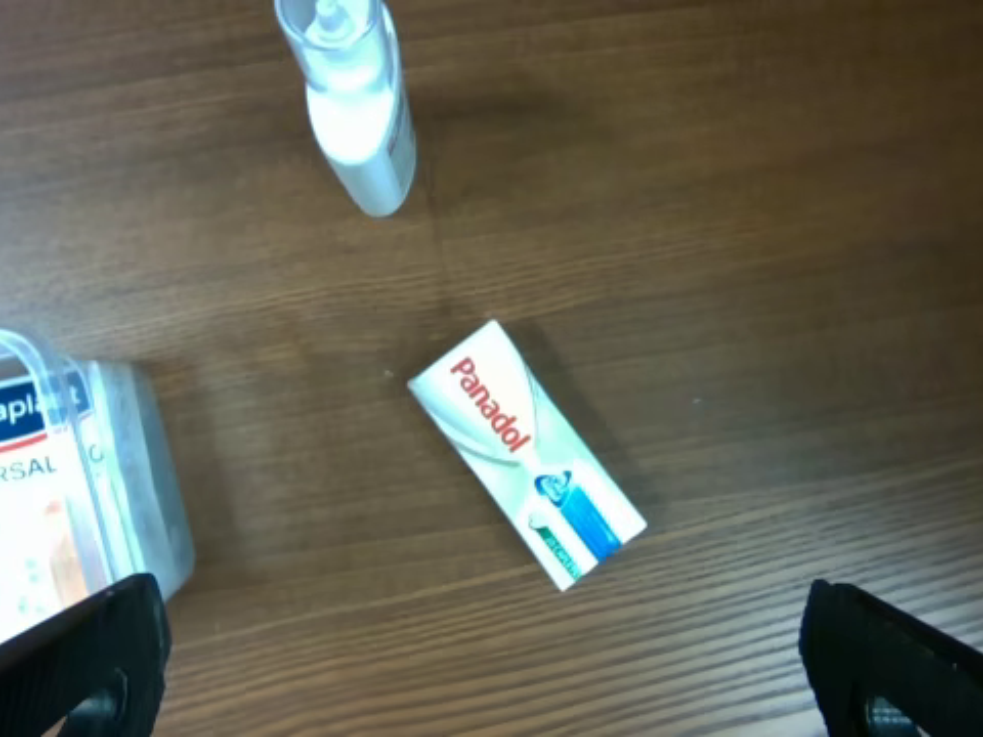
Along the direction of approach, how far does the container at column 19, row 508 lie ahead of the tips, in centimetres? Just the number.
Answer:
14.6
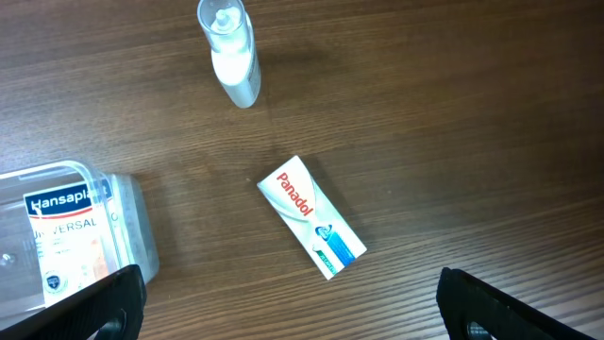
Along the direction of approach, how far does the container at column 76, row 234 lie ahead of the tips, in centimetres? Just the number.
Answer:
14.8
